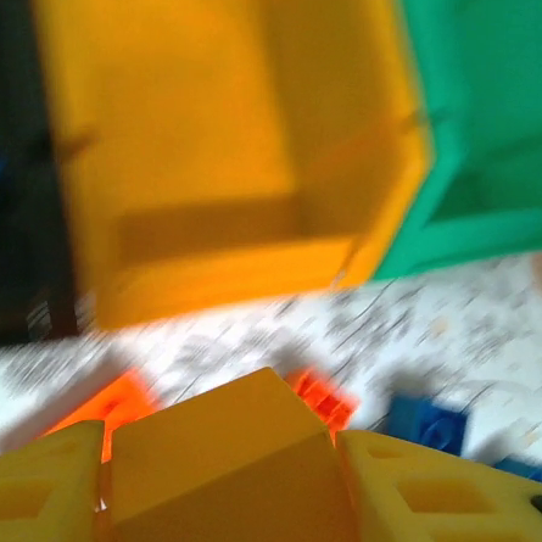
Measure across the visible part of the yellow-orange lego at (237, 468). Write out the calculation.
Physical size ≈ 3.8 cm
Edges: (111, 468), (339, 468)
Size in pixels = 339 − 111 = 228 px
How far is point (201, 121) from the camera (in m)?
0.221
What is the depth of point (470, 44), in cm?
26.5
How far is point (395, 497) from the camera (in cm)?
6.4
